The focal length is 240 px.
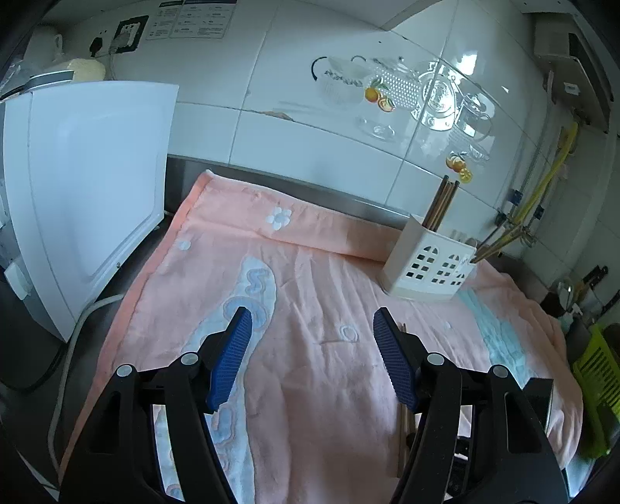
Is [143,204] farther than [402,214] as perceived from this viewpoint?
No

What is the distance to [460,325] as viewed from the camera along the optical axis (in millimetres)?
401

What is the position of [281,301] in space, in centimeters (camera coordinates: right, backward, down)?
(-4.4, -32.8, 7.1)

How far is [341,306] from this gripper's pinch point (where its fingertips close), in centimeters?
23.1

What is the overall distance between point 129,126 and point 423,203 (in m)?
0.562

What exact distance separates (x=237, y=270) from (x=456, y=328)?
416 millimetres

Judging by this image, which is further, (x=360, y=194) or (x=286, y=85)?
(x=360, y=194)

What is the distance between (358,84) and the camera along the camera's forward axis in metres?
0.353

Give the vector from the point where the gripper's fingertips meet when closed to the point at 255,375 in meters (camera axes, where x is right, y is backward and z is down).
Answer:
(-0.059, -0.090, 0.096)

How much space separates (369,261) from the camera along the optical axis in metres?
0.497

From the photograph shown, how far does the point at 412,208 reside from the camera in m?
0.504

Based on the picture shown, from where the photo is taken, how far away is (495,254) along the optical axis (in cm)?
57.9

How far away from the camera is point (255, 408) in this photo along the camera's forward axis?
18.8cm

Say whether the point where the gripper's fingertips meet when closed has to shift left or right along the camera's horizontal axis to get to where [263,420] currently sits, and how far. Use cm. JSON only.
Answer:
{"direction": "left", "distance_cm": 4.6}

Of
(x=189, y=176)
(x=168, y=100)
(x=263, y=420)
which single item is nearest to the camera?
(x=263, y=420)

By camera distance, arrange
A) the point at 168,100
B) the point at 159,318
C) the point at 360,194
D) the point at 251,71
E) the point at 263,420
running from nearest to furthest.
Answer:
1. the point at 263,420
2. the point at 159,318
3. the point at 168,100
4. the point at 251,71
5. the point at 360,194

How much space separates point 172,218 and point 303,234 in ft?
0.875

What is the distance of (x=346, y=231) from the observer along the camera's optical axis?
0.463 metres

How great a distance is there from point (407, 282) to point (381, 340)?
336mm

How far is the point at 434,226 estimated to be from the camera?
34.4 cm

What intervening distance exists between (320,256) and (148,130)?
366 mm

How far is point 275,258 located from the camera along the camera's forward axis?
0.408 metres

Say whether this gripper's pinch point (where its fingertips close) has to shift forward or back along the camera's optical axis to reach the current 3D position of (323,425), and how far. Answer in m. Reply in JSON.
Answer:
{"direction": "forward", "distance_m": 0.060}

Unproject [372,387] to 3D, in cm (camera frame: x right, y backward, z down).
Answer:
(7.2, -24.5, 16.2)

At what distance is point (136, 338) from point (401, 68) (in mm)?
587

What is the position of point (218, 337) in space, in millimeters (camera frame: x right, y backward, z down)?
(-38, -88, 35)
